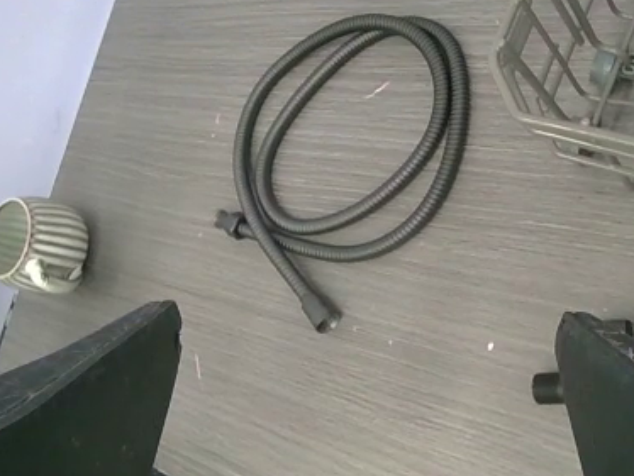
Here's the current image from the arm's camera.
**Question:** Exercise: find the lateral displacement from the fingertips to the black hose located at <282, 232>. Report lengths in centimeters.
**Answer:** left: 8.0 centimeters

**Question:** After a 62 centimeters push forward along its pointing axis, is the end effector still shy of the black hose located at <282, 232>? Return a boolean.
**Answer:** false

